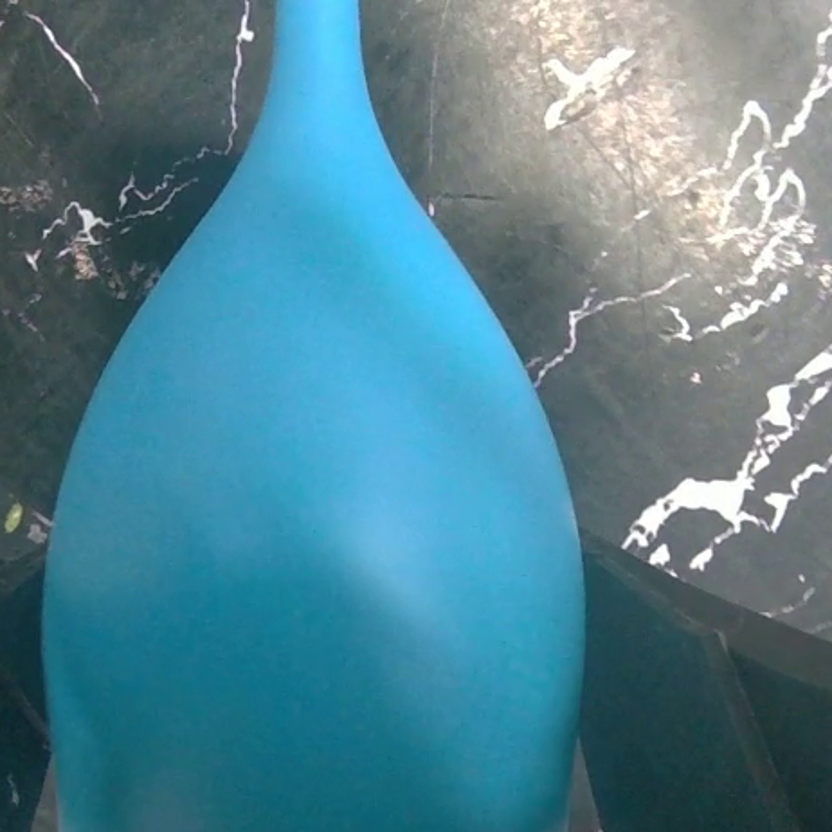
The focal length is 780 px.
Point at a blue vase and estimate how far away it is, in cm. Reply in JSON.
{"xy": [314, 613], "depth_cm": 8.3}
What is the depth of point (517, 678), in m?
0.092
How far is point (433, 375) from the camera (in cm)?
8.6
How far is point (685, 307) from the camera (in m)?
0.137
